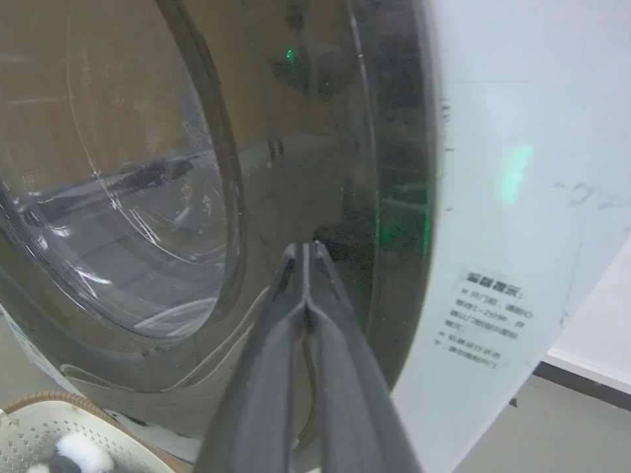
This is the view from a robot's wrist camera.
the depth at the spot at pixel column 610, row 344?
The spot at pixel column 610, row 344 sits about 64.2cm away.

How far off is the spot at pixel column 75, row 412 from the spot at pixel column 518, row 454?
Estimated: 71.9cm.

The spot at pixel column 75, row 412: more than 16cm from the lens or not? Yes or no?
Yes

